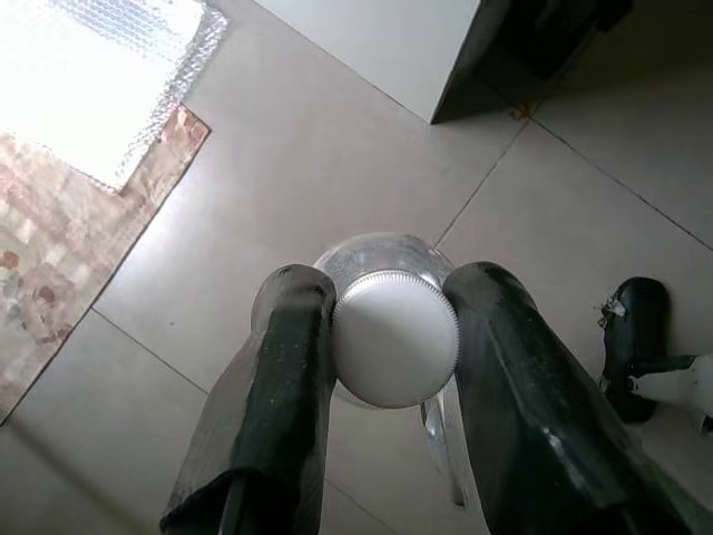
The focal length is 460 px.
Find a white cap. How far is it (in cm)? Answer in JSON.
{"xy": [394, 329], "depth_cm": 8.9}
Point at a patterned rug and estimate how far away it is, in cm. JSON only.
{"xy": [68, 233], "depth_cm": 66.0}
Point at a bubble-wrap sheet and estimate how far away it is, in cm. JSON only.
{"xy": [97, 71], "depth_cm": 62.9}
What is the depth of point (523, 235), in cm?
63.0
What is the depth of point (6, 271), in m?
0.67
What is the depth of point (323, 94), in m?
0.63
